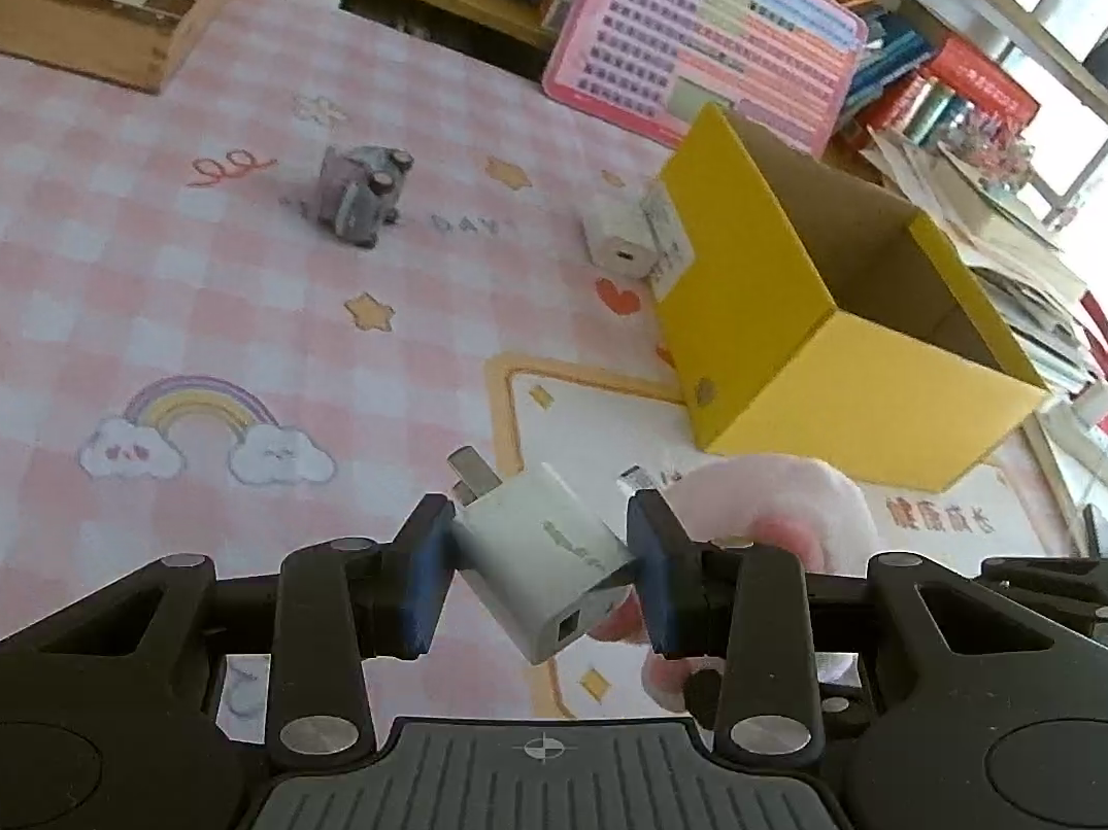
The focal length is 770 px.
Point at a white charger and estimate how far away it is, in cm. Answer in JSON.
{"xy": [542, 559], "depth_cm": 12.9}
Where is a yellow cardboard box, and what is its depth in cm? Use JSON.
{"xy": [829, 326], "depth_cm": 37.0}
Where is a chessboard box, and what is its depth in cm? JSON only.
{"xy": [56, 6], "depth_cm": 37.7}
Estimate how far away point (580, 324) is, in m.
0.464
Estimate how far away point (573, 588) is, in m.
0.124
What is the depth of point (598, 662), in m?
0.304
